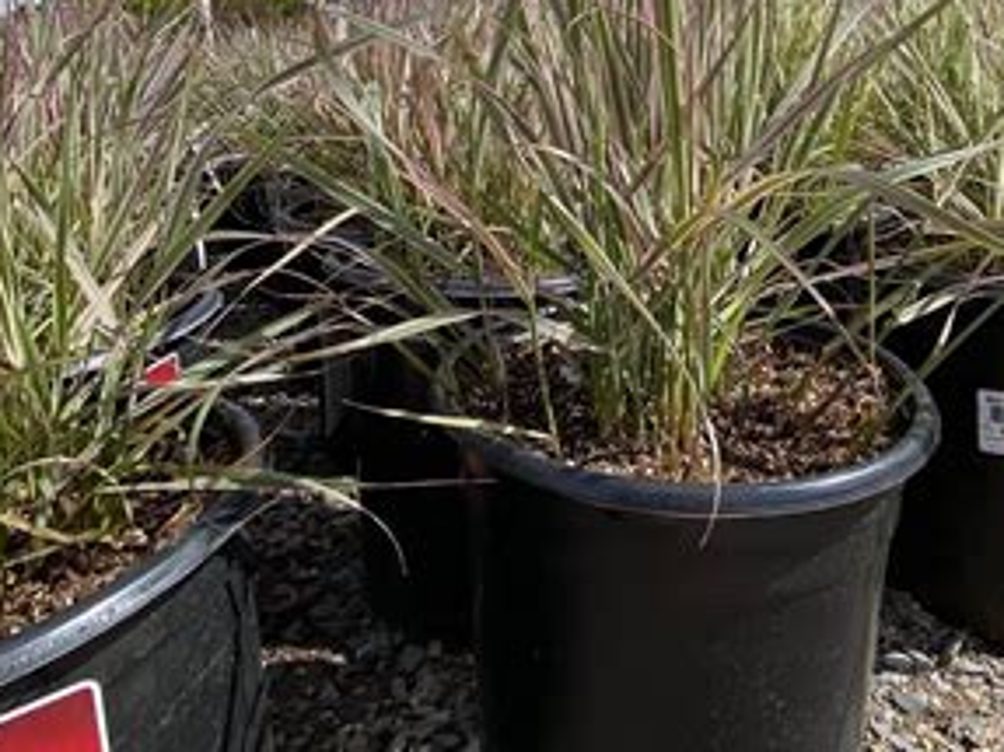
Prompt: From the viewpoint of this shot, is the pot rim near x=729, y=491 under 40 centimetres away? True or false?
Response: False.

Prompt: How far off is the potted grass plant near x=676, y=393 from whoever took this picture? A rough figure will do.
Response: 69 centimetres.

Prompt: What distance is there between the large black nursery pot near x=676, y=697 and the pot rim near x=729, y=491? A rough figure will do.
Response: 13 centimetres.

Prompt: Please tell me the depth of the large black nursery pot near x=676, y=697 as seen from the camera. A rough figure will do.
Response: 65 centimetres.

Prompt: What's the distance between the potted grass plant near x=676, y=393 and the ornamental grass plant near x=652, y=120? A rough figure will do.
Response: 16 centimetres.

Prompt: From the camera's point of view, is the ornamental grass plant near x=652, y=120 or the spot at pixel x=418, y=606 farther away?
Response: The spot at pixel x=418, y=606.

